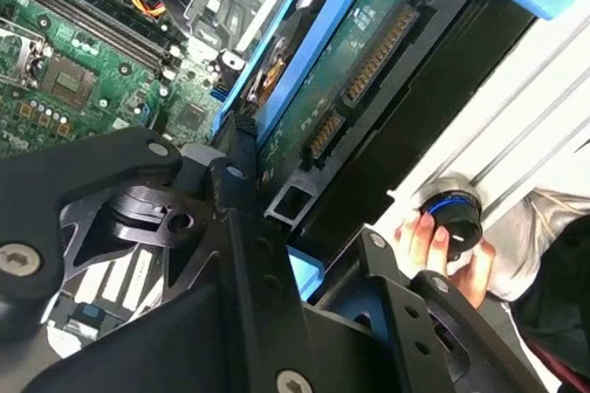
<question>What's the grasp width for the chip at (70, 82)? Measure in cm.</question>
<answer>4.1</answer>
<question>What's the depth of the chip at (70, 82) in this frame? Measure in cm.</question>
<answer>41.4</answer>
